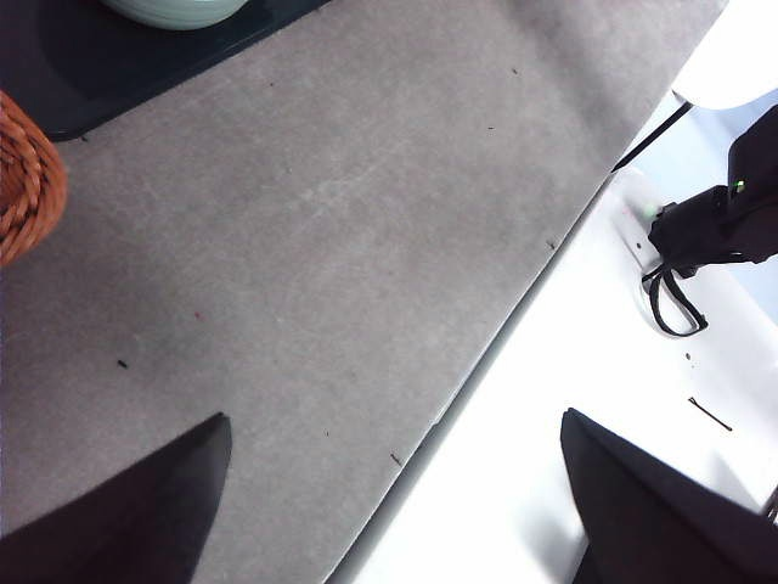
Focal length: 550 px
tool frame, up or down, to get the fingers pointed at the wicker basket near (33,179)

Move the gripper up.

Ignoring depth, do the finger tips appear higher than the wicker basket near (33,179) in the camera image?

No.

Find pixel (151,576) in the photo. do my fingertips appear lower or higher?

The fingertips are higher in the photo.

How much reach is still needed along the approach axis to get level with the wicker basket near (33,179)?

0.117 m along the approach axis.

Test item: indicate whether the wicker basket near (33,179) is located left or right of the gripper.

Left, judging by the image.

